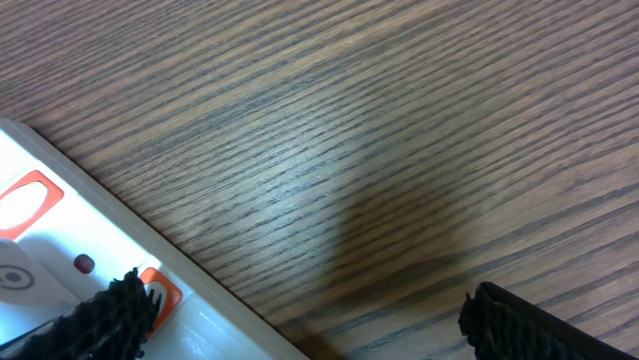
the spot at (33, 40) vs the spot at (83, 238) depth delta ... 2.9 centimeters
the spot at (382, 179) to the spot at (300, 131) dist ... 3.6 centimeters
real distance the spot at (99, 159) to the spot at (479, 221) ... 14.8 centimeters
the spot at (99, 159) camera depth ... 12.8 centimeters
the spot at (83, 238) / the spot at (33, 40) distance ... 9.2 centimeters
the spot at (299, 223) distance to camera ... 12.1 centimeters
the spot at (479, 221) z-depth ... 11.6 centimeters
